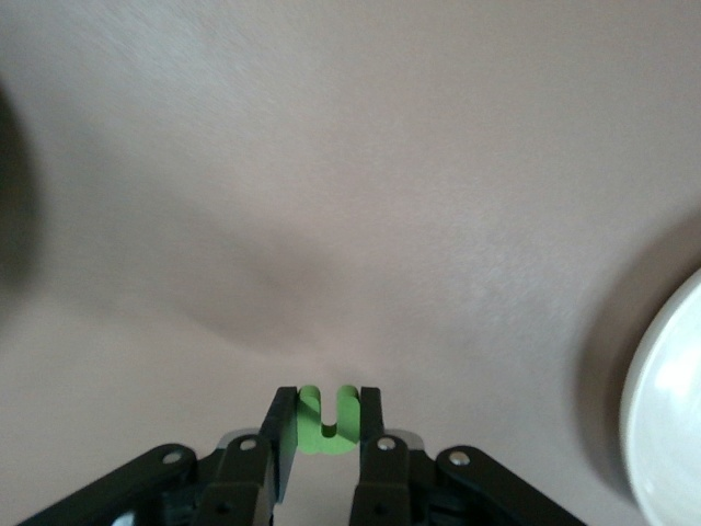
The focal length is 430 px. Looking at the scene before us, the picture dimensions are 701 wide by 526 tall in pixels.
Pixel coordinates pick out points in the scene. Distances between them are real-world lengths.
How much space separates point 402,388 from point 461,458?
0.369ft

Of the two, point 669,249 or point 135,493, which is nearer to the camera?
point 135,493

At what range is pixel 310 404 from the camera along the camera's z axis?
15.2 centimetres

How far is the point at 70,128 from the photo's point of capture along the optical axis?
0.184 metres

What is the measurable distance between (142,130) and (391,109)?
111 mm

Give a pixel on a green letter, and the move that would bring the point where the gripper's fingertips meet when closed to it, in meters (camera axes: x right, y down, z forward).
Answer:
(328, 445), offset (0.001, 0.002, -0.011)

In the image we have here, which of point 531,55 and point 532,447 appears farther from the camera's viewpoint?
point 532,447

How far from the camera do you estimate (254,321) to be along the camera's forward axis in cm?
20.8

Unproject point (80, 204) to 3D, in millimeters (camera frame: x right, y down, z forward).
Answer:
(-124, -29, 191)

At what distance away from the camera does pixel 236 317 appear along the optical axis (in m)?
0.207

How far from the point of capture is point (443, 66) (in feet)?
0.615

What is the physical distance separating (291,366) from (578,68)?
19.5cm

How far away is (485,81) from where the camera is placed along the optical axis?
190 millimetres

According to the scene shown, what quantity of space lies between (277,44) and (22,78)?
109mm

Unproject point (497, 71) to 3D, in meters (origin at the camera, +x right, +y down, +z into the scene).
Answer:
(0.064, -0.088, 0.189)

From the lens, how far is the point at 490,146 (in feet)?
0.643

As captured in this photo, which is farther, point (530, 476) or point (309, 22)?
point (530, 476)

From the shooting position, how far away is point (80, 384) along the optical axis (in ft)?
0.691
